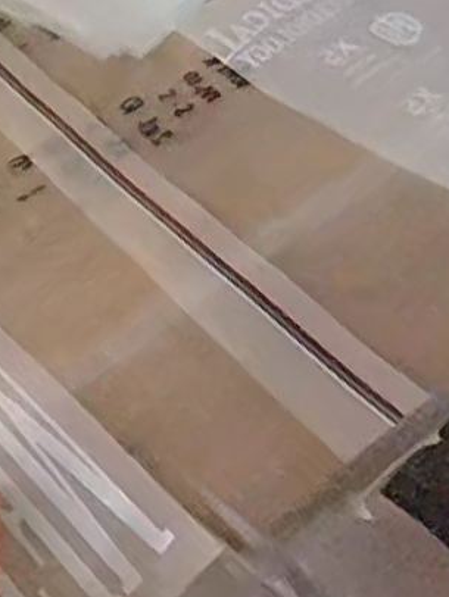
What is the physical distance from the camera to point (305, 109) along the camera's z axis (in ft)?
1.18

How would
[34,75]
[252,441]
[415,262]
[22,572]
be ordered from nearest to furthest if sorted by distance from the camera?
[22,572] < [252,441] < [415,262] < [34,75]

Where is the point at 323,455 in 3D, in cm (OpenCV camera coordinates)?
(3.0, 4.8, 26.6)

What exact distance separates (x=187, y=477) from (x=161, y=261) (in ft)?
0.28

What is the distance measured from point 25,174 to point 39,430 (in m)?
0.12

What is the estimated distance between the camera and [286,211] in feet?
1.08

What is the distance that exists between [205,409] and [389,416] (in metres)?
0.06

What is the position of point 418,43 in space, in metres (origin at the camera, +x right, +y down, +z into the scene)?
(0.088, -0.116, 0.385)

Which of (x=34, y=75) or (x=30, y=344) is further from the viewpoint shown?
(x=34, y=75)

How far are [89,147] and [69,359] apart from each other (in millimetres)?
101

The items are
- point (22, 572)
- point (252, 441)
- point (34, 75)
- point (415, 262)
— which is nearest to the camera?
point (22, 572)

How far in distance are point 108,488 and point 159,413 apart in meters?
0.03

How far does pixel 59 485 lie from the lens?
0.26 meters

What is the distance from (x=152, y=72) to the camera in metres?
0.37

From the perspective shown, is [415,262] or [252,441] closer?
[252,441]

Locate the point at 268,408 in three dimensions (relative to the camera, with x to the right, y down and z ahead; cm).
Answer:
(1.4, 3.5, 27.6)

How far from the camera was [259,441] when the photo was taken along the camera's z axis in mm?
269

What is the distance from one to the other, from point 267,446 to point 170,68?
7.22 inches

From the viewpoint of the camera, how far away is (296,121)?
35.6 cm

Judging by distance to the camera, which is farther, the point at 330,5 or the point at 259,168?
the point at 330,5

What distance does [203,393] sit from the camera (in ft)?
0.91

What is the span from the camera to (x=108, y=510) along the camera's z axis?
25.5 centimetres

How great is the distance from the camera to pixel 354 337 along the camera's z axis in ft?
0.96
